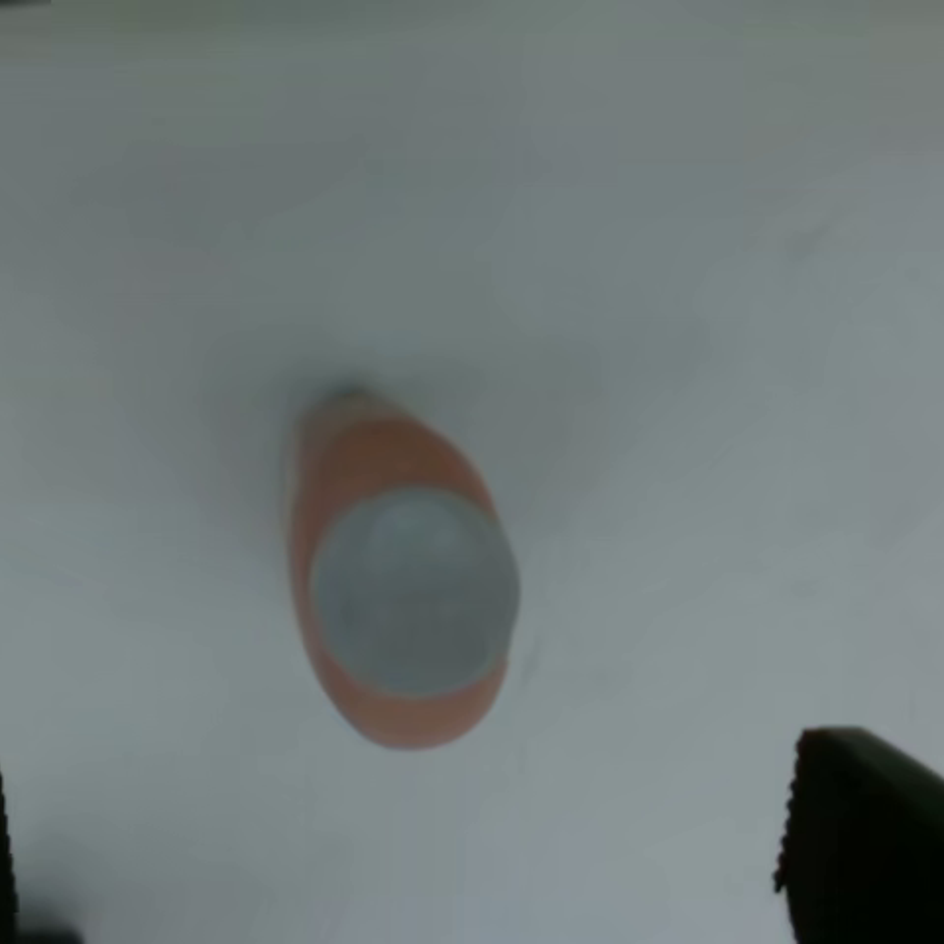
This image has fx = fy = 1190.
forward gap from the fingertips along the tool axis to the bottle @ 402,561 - 4.1cm
